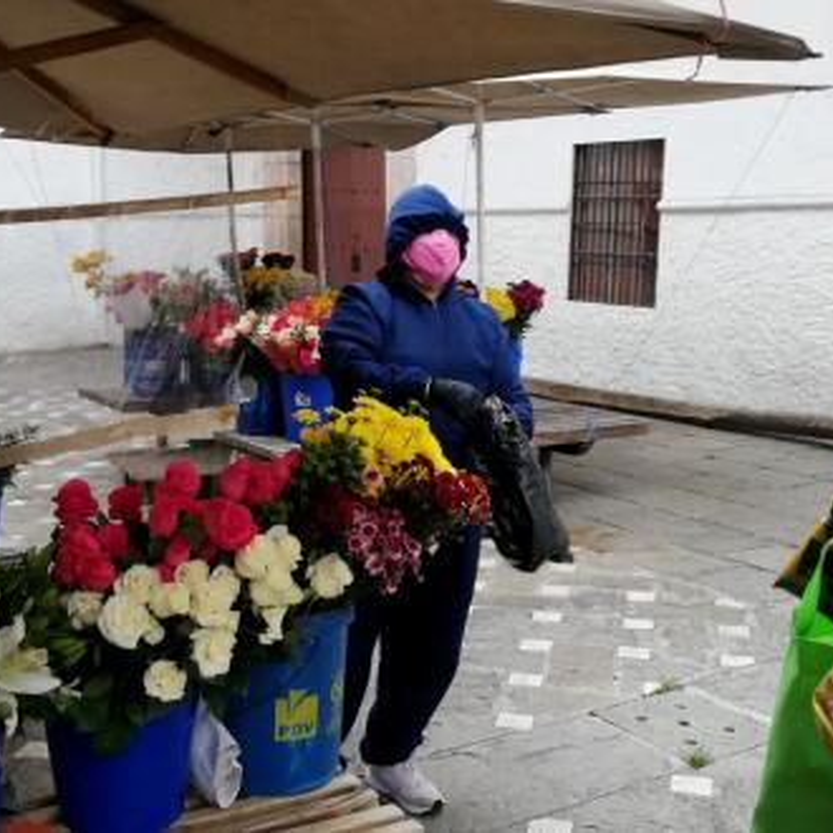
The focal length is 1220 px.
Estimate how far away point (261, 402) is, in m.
5.496
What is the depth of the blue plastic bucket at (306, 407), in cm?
539.1
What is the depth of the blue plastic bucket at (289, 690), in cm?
252.5
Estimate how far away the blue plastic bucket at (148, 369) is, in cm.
283.0
